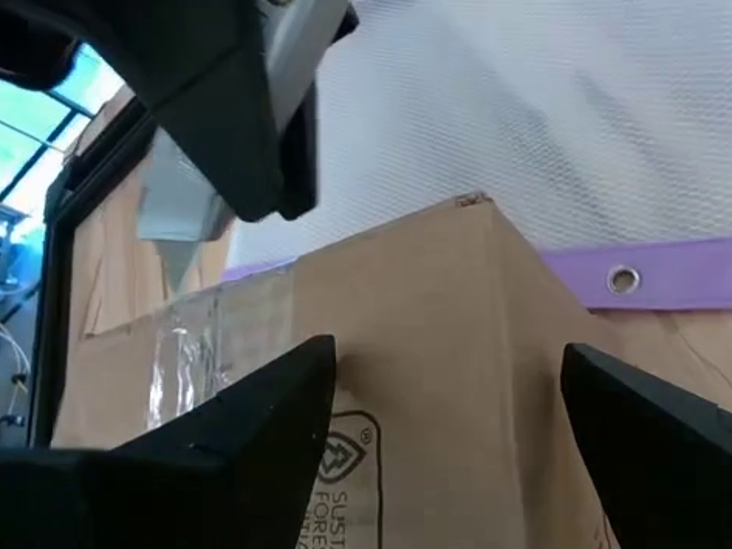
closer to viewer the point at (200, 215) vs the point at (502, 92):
The point at (200, 215).
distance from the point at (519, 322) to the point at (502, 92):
21 cm.
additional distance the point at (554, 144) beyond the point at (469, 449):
15 cm.
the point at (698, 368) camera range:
17 cm.
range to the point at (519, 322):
11 cm.
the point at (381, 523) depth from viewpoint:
10 cm.
